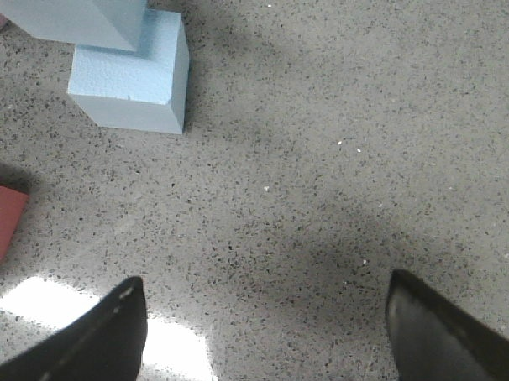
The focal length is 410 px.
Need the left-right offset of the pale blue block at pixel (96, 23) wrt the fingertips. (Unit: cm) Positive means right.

-8.0

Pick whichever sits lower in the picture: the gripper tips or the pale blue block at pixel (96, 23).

the gripper tips

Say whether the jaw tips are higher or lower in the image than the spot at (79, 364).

higher

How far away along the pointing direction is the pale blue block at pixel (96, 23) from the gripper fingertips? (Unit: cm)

10.3

